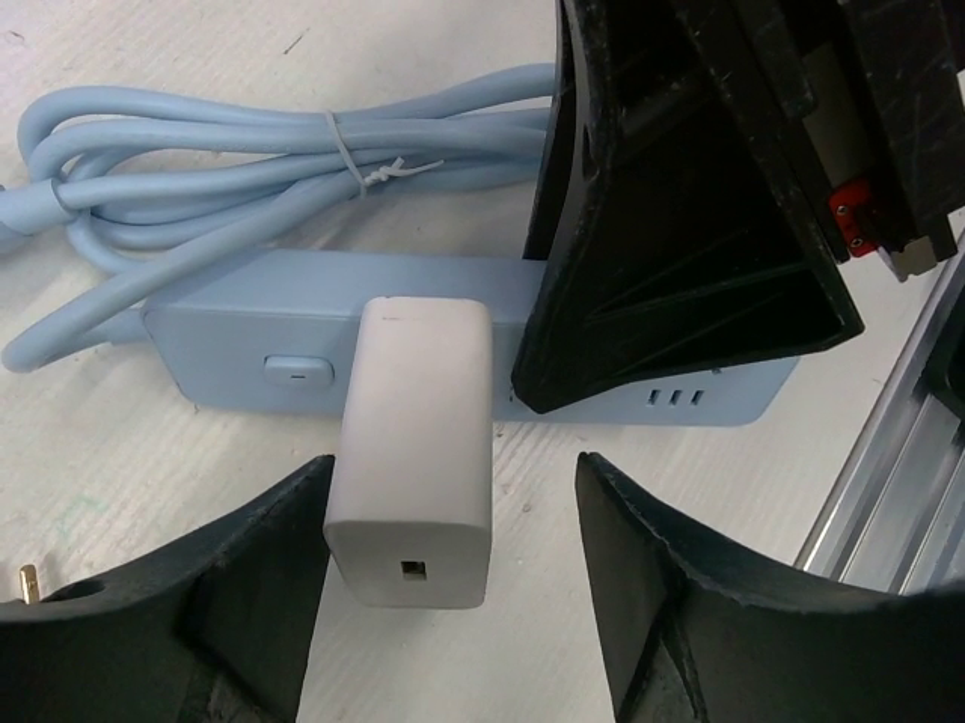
Dragging the mouse pointer from the long light-blue plastic power strip to the white rectangular plug block at x=415, y=437 in this image, which way would it move, left or right?
a: left
b: right
b: right
Relative to the long light-blue plastic power strip, is steering to the left a move away from or toward it?
a: away from
b: toward
b: toward
